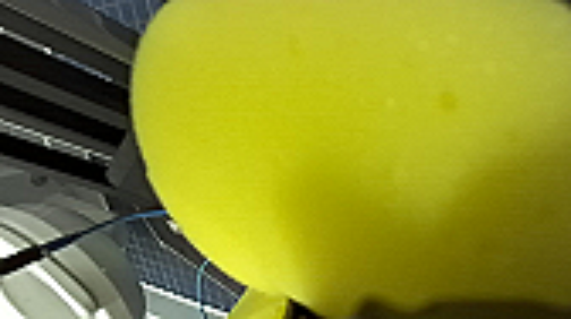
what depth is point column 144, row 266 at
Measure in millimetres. 1305
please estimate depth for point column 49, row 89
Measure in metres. 0.191
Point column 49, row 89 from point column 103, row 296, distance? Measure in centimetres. 50.0
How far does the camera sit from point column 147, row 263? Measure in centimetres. 128.1
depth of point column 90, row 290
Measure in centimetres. 54.3
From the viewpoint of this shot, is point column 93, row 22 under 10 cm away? Nope
